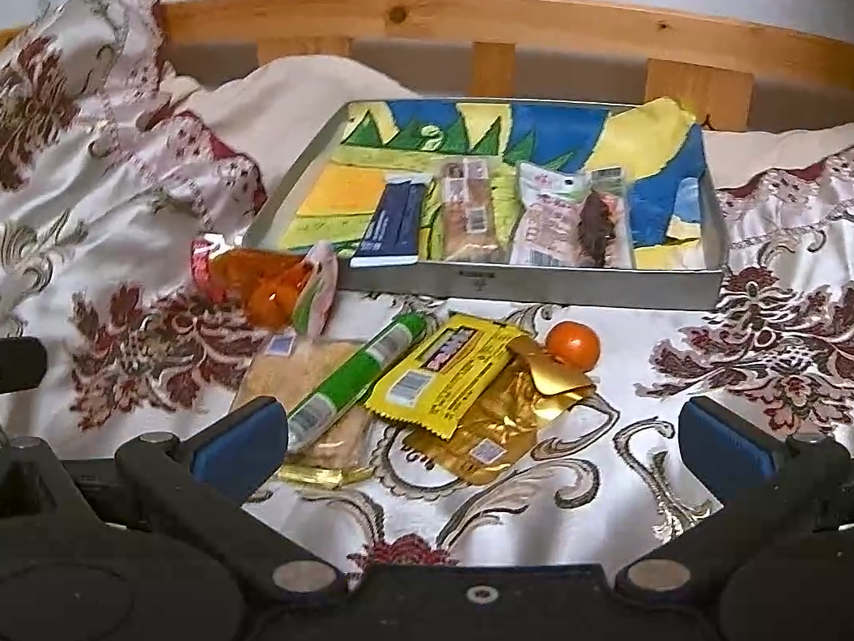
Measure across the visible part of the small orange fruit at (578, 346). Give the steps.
Actual size ≈ 3.3 cm
Endpoints: (548, 331), (599, 357)
Size in pixels = √((599 − 548)² + (357 − 331)²) = 57 px
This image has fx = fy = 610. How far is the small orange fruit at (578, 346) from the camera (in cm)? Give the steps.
Depth = focal length × actual size ÷ size in pixels = 610 × 3.3 ÷ 57 = 35.3 cm
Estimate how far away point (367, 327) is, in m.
0.39
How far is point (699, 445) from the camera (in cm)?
11.6
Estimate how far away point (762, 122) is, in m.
0.60
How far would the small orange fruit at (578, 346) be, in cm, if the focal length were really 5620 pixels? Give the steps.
Depth = focal length × actual size ÷ size in pixels = 5620 × 3.3 ÷ 57 = 325.4 cm
